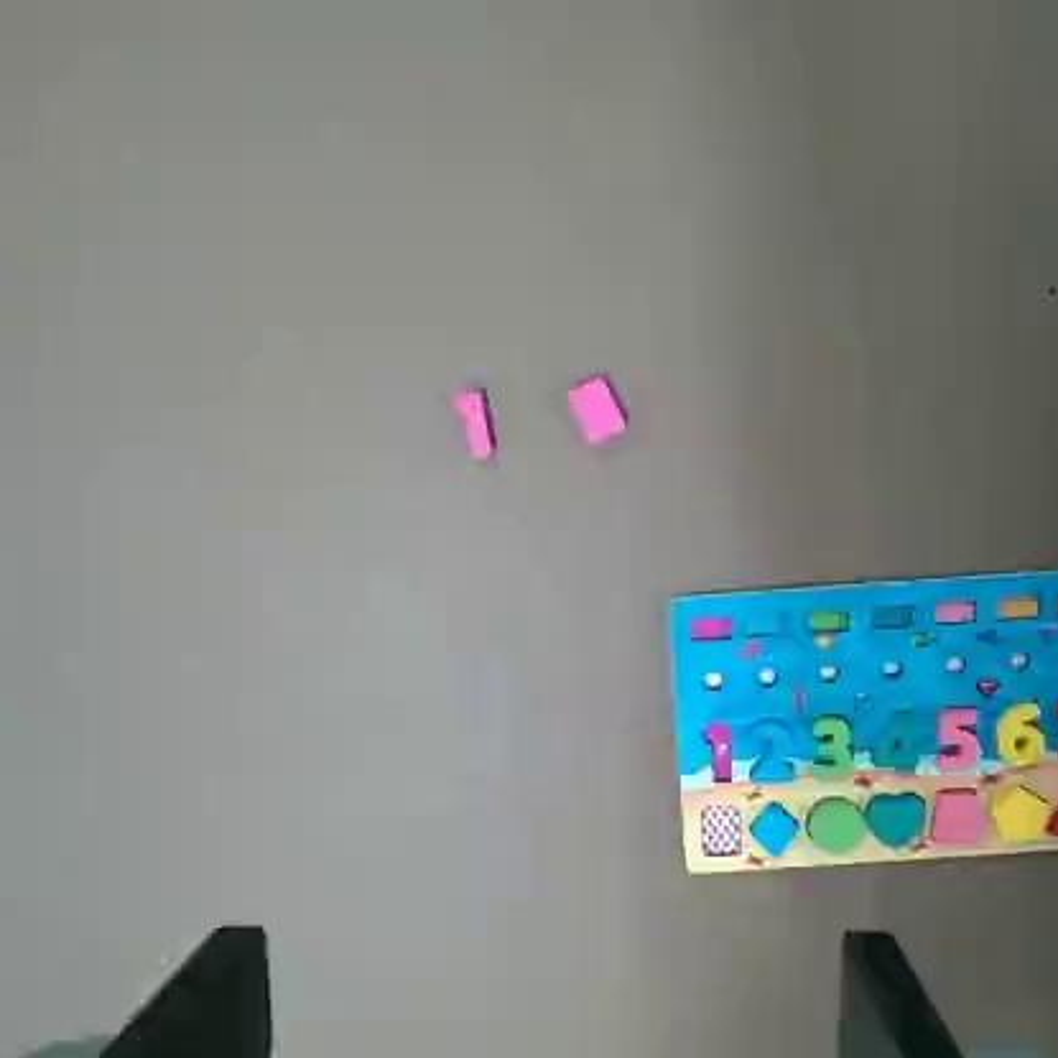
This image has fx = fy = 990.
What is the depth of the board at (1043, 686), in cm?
63.5
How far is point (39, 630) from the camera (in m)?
0.61
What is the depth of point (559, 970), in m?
0.65
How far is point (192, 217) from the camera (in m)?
0.56
